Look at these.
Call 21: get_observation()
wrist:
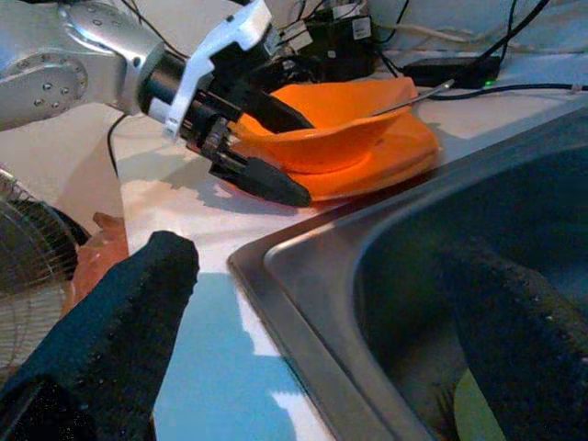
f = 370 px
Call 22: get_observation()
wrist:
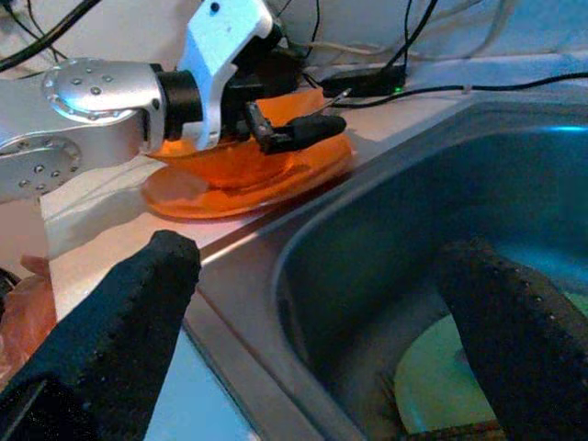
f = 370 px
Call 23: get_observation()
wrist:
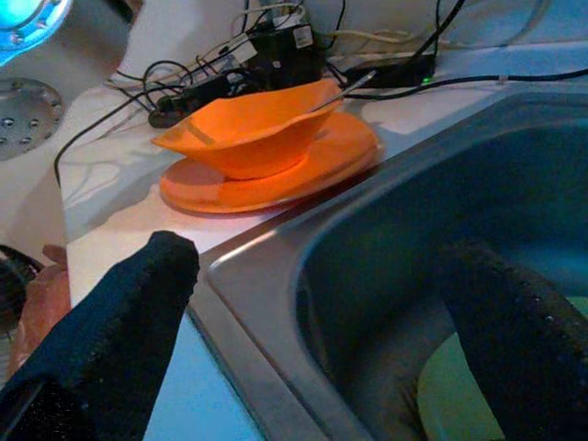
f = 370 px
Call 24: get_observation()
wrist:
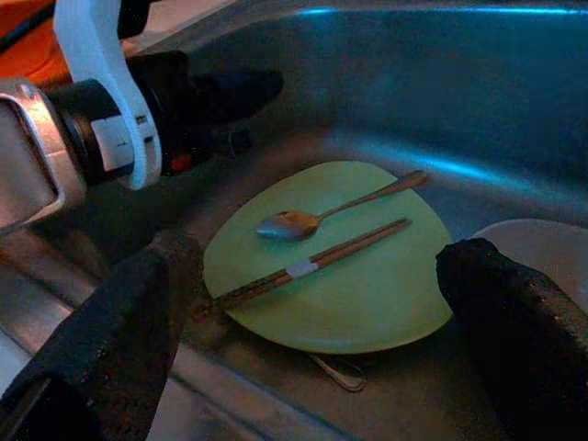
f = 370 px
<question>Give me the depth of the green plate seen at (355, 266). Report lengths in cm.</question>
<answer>33.0</answer>
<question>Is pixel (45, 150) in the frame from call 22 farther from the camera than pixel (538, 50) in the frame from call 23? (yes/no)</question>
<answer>no</answer>
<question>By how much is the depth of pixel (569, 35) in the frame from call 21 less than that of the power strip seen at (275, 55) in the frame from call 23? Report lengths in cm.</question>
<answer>27.0</answer>
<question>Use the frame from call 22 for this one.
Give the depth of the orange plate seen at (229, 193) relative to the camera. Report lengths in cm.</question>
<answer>37.0</answer>
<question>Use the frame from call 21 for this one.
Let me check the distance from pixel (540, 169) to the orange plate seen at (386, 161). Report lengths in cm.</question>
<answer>13.8</answer>
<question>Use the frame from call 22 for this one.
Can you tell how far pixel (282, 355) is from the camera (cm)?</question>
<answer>19.1</answer>
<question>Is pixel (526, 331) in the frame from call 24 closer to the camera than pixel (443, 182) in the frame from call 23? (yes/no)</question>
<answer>yes</answer>
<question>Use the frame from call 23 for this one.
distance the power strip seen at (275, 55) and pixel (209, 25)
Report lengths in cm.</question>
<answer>21.9</answer>
